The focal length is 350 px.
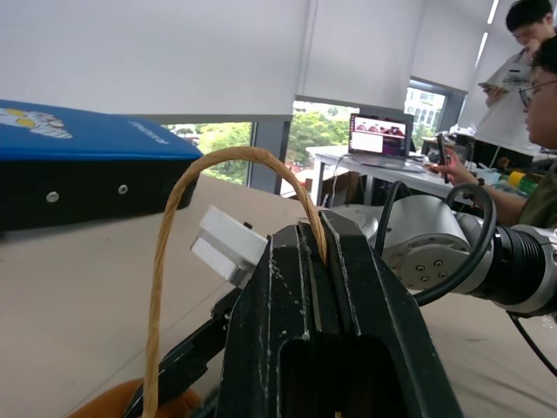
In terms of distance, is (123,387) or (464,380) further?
(464,380)

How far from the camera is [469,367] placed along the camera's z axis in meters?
0.317

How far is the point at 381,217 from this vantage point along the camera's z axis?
0.760 feet

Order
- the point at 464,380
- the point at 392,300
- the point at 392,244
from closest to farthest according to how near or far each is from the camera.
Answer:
the point at 392,300
the point at 392,244
the point at 464,380

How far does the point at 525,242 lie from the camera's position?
237mm

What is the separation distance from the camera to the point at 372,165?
1417 mm

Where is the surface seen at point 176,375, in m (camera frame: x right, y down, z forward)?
(-0.056, 0.088, 0.180)

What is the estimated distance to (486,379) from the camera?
30.8 cm

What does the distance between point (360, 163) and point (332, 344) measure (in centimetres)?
142.0

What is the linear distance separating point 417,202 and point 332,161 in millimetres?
1305

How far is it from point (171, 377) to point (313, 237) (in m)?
0.144

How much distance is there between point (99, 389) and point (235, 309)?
0.239 meters

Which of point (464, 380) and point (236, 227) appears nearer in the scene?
point (236, 227)

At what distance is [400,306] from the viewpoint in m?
0.061

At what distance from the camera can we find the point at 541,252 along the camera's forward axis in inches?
9.28

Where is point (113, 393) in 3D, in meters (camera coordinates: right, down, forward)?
(-0.098, 0.108, 0.197)

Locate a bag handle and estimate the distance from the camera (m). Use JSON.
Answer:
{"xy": [224, 155], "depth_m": 0.084}

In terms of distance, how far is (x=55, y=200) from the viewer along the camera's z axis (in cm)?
39.9
